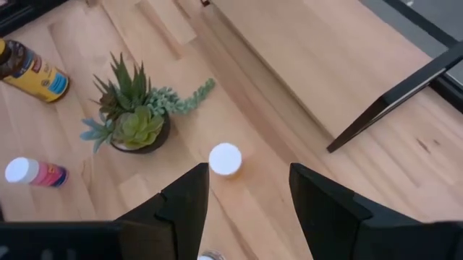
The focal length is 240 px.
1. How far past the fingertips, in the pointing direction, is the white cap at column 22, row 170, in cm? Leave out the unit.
20.5
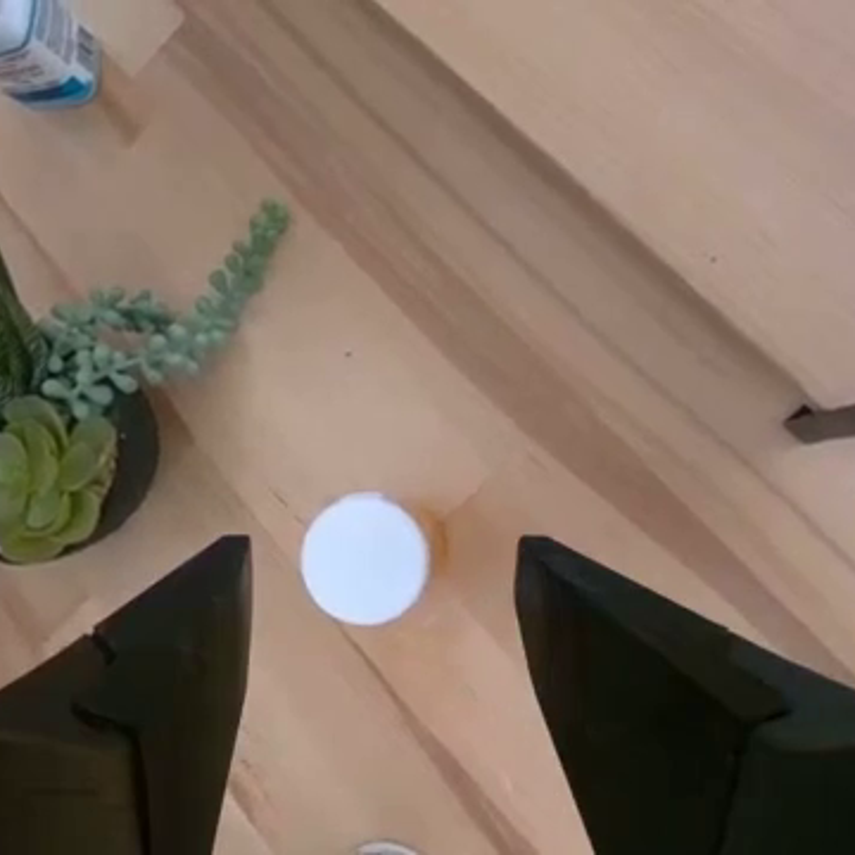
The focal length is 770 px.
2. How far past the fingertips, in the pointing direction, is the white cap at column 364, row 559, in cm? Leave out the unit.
14.1
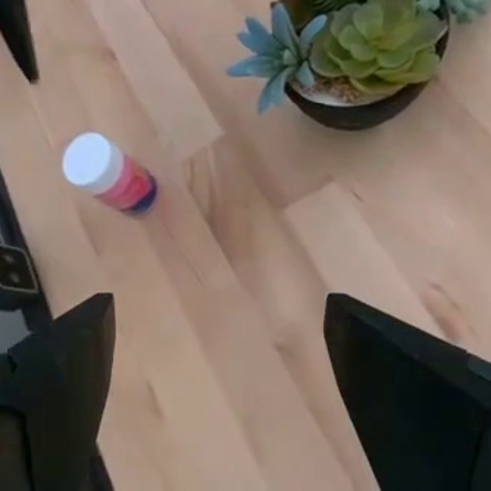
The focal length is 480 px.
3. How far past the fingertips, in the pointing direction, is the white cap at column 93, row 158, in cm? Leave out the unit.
21.9
